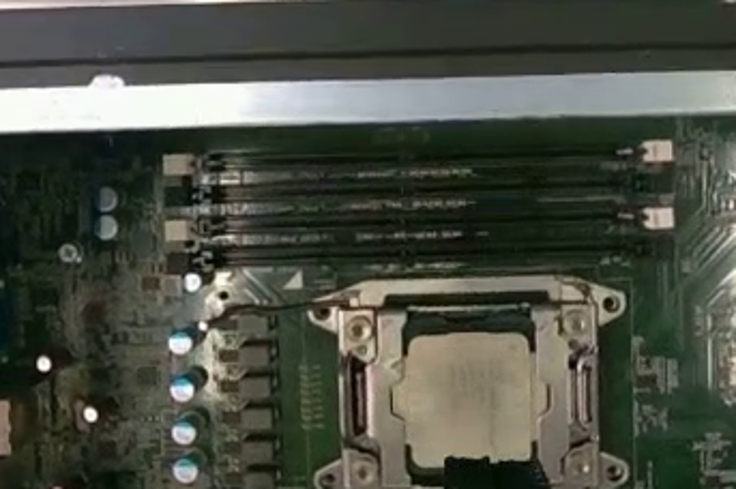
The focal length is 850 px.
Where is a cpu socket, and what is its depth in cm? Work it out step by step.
Position in the image: (455, 365)
Endpoints: (339, 396), (597, 390)
Apparent span = √((597 − 339)² + (396 − 390)²) = 258 px
Physical span ≈ 8.4 cm
Distance from the camera = focal length × physical span ÷ apparent span = 850 × 8.4 ÷ 258 = 27.7 cm
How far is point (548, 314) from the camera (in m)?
0.275
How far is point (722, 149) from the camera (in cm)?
28.1
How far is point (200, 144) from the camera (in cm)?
27.8
